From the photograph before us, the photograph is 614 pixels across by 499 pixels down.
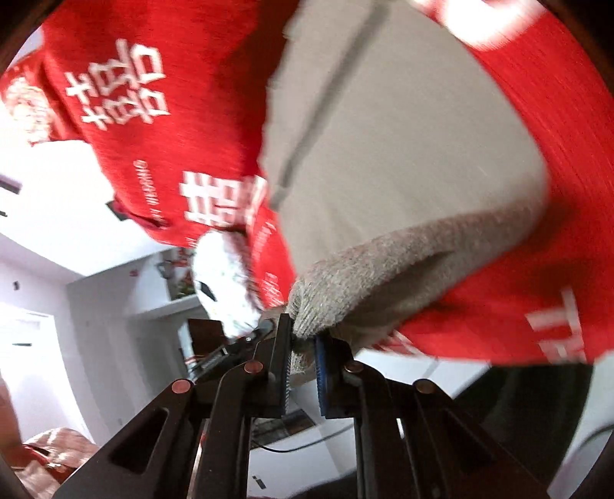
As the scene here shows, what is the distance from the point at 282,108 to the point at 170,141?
38.3 centimetres

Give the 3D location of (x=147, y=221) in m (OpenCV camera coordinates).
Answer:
(-0.697, -0.181, 0.897)

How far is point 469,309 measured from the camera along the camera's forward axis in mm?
123

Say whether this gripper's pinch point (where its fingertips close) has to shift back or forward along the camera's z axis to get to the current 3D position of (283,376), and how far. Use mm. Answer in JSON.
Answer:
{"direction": "back", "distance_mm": 51}

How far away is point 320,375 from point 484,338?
12.5 cm

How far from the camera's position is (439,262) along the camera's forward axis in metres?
0.105

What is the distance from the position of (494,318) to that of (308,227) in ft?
0.840

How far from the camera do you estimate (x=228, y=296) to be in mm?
1045

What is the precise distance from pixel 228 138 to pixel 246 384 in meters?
0.596

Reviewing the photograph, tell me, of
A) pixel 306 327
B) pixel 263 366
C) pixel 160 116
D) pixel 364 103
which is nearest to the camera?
pixel 263 366

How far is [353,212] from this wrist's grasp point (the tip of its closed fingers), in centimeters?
12.6

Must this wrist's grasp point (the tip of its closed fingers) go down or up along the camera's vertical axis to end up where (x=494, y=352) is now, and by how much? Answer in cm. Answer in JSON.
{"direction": "down", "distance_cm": 2.8}

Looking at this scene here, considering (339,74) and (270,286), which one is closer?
(339,74)

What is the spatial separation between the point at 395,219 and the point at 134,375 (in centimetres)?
394.3

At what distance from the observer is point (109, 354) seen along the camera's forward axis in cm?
239.6

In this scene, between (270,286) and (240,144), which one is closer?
(240,144)

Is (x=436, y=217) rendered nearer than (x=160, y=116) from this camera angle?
Yes

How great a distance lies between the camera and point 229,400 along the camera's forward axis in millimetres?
61

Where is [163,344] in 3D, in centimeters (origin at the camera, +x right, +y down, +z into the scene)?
(-218.3, 131.3, 310.8)

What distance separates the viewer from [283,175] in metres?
0.362

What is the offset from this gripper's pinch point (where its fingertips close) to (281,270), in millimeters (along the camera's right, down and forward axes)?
(-57, -10, 518)

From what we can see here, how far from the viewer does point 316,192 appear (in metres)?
0.274

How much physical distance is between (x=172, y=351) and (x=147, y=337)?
1.569ft

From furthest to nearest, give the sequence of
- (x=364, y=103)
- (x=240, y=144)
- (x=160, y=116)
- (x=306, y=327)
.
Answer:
(x=240, y=144)
(x=160, y=116)
(x=364, y=103)
(x=306, y=327)

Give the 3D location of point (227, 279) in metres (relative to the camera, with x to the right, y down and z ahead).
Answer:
(-0.333, 0.080, 1.018)

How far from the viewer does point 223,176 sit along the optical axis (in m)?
0.685

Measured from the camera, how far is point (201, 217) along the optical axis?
930mm
